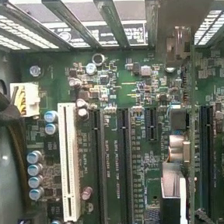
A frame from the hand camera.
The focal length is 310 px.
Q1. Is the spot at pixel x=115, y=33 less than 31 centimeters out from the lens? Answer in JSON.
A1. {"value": true}

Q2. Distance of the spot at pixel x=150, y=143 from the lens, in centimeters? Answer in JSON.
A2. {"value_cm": 23.0}

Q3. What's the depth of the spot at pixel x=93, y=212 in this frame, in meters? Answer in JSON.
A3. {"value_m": 0.237}

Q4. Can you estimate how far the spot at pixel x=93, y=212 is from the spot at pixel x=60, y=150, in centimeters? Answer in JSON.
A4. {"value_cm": 5.4}

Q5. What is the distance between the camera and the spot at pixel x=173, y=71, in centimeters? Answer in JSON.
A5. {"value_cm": 22.7}

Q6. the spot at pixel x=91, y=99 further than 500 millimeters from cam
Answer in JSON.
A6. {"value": false}

